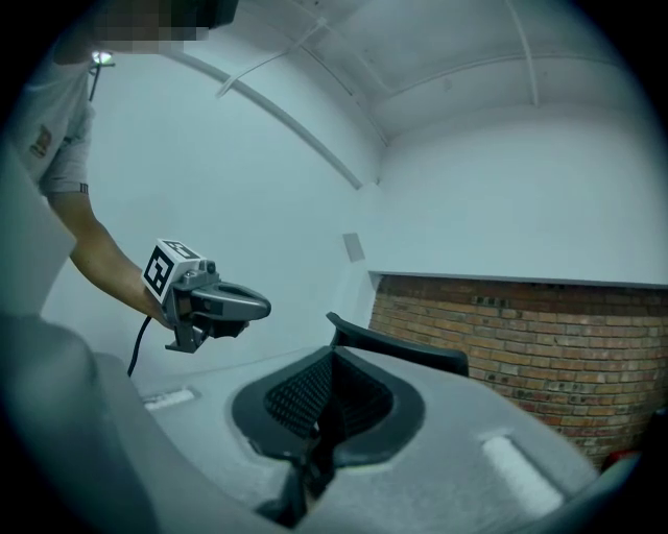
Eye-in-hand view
Measured from the camera, the farther of the spot at pixel (196, 185) and the spot at pixel (326, 184) is the spot at pixel (326, 184).
From where the picture was taken, the spot at pixel (279, 190) is about 92 cm away.
The spot at pixel (199, 274) has a depth from the camera of 20 cm.
Measured from the camera, the spot at pixel (333, 231) is 123 cm away.
A string stretched from the spot at pixel (199, 274) to the spot at pixel (333, 231) would measure 110 cm.
The distance from the camera to the spot at pixel (425, 332) is 92 cm.
The spot at pixel (459, 205) sits 93 cm from the camera.
